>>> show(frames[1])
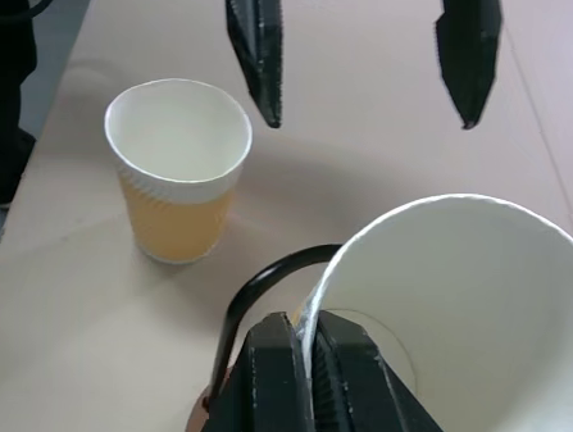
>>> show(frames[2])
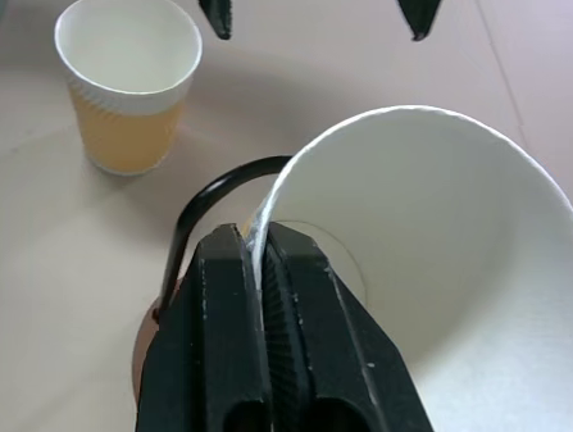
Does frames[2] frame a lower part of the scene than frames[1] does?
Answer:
Yes
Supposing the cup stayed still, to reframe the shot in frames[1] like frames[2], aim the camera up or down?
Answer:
Down
